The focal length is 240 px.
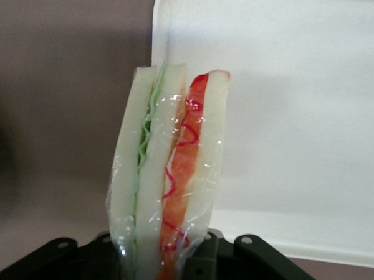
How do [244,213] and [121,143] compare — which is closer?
[121,143]

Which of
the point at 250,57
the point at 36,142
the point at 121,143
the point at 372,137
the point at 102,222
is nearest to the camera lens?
the point at 121,143

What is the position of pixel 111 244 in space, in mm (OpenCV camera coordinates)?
(-36, 50, 115)

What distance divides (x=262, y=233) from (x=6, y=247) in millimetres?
347

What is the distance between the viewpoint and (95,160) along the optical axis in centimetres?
26.0

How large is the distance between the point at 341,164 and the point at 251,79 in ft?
0.415

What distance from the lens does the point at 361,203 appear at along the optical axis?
25.0 cm

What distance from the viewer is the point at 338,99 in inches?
8.03

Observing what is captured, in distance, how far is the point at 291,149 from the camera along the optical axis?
22.9 cm

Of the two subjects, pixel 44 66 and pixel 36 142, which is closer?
pixel 44 66

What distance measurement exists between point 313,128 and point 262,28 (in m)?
0.101

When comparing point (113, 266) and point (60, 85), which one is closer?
point (113, 266)

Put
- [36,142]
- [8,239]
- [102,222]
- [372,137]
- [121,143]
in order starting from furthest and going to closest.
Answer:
[8,239] → [102,222] → [36,142] → [372,137] → [121,143]

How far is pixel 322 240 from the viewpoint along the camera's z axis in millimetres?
279

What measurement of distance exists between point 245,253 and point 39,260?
87 millimetres

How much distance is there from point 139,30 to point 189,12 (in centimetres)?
4.3

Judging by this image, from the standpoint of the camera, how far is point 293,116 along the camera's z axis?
0.702 ft

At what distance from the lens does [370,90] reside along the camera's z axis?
198 mm

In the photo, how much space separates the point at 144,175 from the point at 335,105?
0.602 ft

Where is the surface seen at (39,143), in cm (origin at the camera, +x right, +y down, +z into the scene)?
(-15.5, 0.4, 25.6)

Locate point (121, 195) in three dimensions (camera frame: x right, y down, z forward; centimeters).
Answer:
(-2.9, 2.5, 10.9)

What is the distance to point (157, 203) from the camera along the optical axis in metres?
0.106

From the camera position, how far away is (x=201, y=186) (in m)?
0.109
